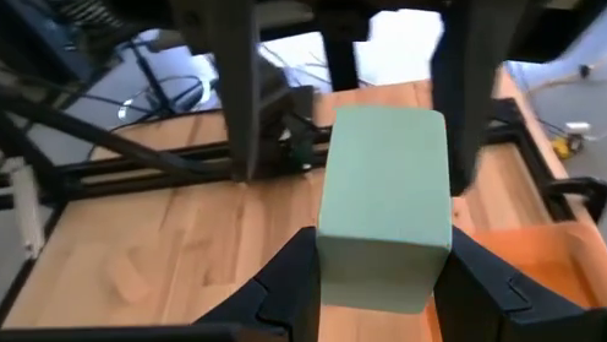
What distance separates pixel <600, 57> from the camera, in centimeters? around 196.3 centimeters
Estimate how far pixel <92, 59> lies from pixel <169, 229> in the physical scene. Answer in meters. around 1.486 meters
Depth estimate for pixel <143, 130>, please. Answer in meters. around 0.800 meters
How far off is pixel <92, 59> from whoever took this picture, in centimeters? around 178.5 centimeters
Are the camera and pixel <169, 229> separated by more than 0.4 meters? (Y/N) Y
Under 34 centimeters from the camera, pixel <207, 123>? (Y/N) N
